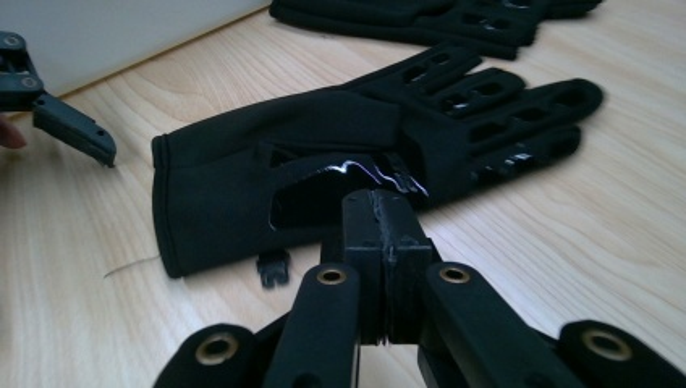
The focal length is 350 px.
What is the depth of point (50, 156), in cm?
20.7
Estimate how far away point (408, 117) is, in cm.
17.6
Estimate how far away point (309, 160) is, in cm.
15.8
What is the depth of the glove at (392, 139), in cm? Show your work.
True span ≈ 21.7 cm
Edges: (155, 214), (581, 80)
Apparent span = √((581 - 155)² + (214 - 80)²) = 447 px
Distance from the camera = focal length × true span / apparent span = 350 × 21.7 / 447 = 17.0 cm
